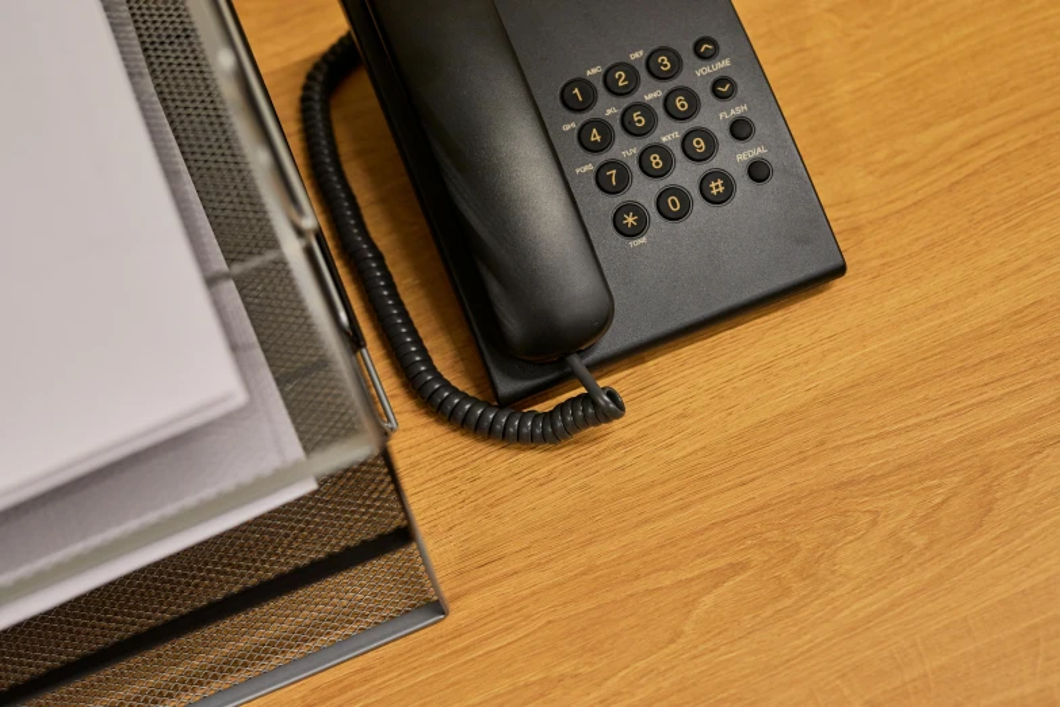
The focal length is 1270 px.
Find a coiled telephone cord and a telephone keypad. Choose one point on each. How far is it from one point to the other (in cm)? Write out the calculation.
Coiled telephone cord: pixel (395, 308), depth ≈ 50.8 cm
Telephone keypad: pixel (658, 152), depth ≈ 50.4 cm
Offset across the image ≈ 12.1 cm
Depth offset = 50.8 − 50.4 = 0.4 cm
Distance = √(offset across the image² + depth offset²) = √(12.1² + 0.4²) = 12.1 cm
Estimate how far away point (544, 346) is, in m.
0.479
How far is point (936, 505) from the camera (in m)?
0.503
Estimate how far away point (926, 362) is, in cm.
51.5
